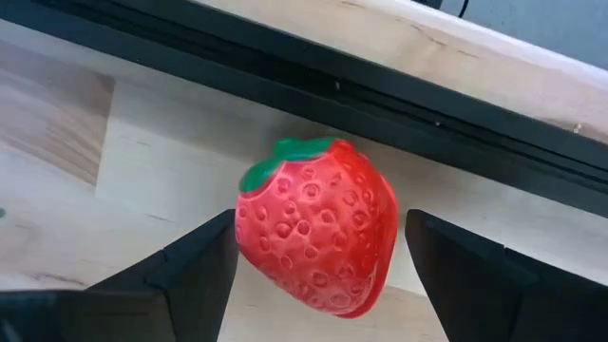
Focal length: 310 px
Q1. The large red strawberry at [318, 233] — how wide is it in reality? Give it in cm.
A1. The large red strawberry at [318, 233] has a width of 4.3 cm.

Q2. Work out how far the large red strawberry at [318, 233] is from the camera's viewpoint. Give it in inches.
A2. The distance between the lens and the large red strawberry at [318, 233] is 2.8 in.

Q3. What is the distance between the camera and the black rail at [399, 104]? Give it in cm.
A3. The distance between the lens and the black rail at [399, 104] is 8.8 cm.

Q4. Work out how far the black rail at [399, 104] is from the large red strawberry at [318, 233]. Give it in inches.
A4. As the crow flies, the black rail at [399, 104] to the large red strawberry at [318, 233] is 1.7 in.

